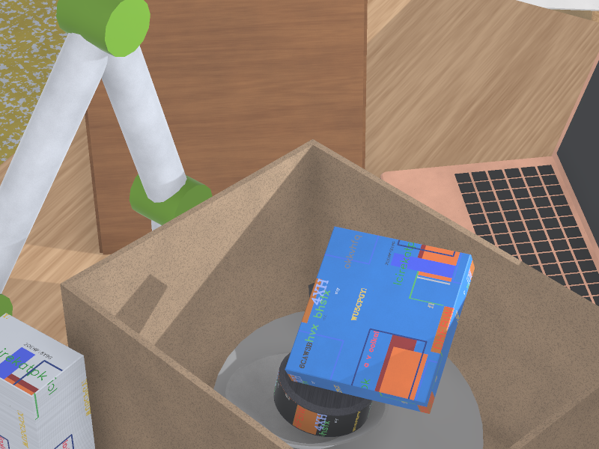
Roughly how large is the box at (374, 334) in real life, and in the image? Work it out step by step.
Actual size ≈ 14.0 cm
Edge pixels: (355, 396), (403, 241)
Size in the image = √((403 - 355)² + (396 - 241)²) = 162 px
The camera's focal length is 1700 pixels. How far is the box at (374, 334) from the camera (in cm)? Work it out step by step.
Depth = focal length · actual size / size in the image = 1700 · 14.0 / 162 = 146.9 cm
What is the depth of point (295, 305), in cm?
170.2
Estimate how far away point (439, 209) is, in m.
1.861
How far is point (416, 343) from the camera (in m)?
1.410
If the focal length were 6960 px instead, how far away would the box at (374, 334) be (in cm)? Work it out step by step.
Depth = focal length · actual size / size in the image = 6960 · 14.0 / 162 = 601.5 cm
